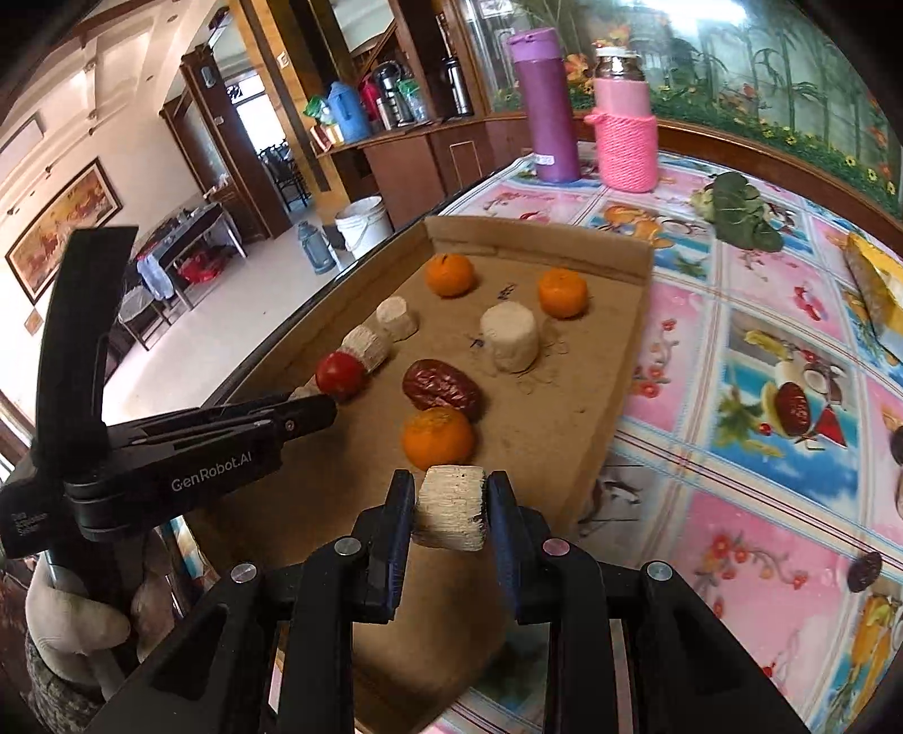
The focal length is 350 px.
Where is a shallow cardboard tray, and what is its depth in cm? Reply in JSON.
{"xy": [616, 362], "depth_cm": 18.3}
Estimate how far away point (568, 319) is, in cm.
21.1
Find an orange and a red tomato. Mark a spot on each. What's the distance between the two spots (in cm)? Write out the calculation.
Orange: at (438, 438), depth ≈ 15.3 cm
Red tomato: at (340, 374), depth ≈ 20.2 cm
Difference in the image plane ≈ 6.7 cm
Depth difference = 20.2 - 15.3 = 4.9 cm
Straight-line distance = sqrt(difference in the image plane^2 + depth difference^2) = sqrt(6.7^2 + 4.9^2) = 8.3 cm
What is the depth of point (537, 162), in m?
0.374
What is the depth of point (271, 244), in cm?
296.0
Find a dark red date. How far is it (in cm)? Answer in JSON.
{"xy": [442, 391], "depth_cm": 17.4}
